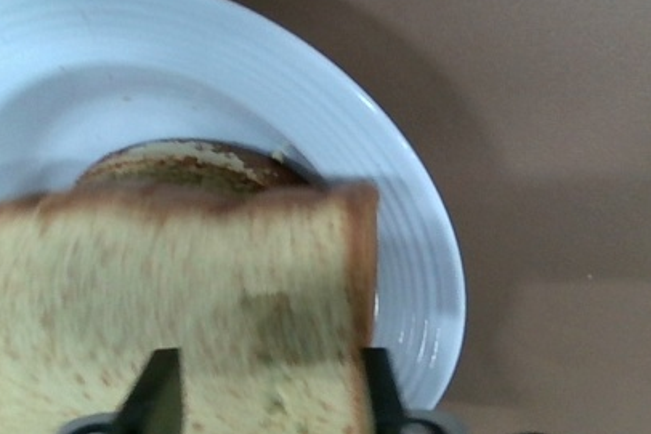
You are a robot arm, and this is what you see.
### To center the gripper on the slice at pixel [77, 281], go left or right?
left

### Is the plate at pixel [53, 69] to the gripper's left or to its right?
left

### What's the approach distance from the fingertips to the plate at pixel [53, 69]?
3.8cm

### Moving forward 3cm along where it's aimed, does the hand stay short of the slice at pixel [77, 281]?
no

